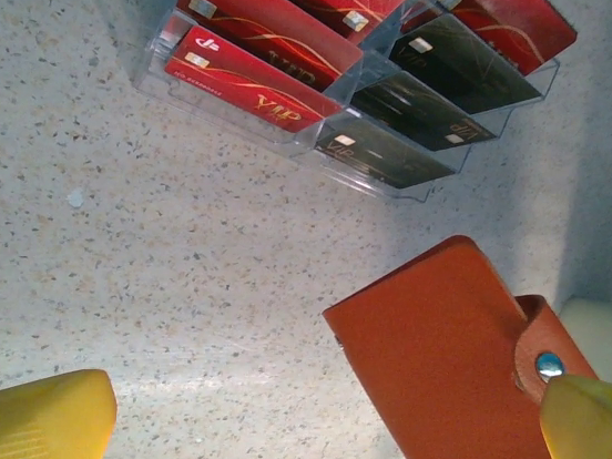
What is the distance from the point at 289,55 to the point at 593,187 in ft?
1.34

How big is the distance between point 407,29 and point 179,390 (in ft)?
0.83

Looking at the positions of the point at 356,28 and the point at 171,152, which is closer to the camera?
the point at 356,28

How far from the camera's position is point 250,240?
0.923 ft

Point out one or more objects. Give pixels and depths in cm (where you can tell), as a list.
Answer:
- small shiny metal snap (550, 363)
- table (133, 273): 25.1 cm
- card holder (442, 360)
- credit cards (259, 83): 22.9 cm

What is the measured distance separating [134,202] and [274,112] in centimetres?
9.5

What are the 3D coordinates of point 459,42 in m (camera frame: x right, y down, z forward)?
(0.079, -0.096, 0.219)

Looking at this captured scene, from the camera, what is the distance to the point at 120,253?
24.6 cm

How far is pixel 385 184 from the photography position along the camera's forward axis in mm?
323

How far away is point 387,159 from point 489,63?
82 millimetres

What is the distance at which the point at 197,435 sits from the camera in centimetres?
28.8

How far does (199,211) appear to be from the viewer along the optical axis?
26.3 centimetres

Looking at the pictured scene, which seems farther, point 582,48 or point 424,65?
point 582,48

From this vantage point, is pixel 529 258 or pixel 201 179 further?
pixel 529 258

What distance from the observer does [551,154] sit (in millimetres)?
416

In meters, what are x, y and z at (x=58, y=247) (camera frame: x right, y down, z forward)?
(-0.131, 0.010, 0.231)

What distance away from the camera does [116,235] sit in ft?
0.80

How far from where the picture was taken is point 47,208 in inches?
8.88
